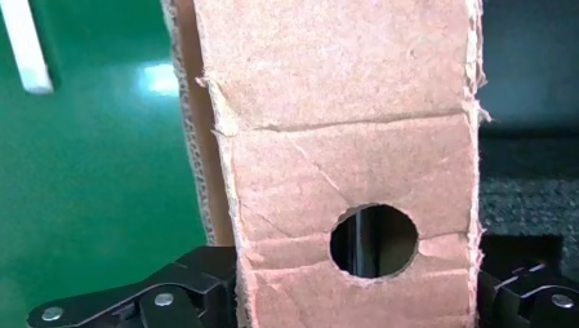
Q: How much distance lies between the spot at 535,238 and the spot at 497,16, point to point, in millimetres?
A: 164 millimetres
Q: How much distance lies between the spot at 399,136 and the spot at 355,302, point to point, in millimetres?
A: 39 millimetres
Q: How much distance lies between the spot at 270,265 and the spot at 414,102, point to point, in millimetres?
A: 47 millimetres
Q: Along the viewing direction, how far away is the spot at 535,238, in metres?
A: 0.38 metres
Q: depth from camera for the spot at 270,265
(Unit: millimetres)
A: 124 millimetres
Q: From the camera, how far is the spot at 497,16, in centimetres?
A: 42 centimetres
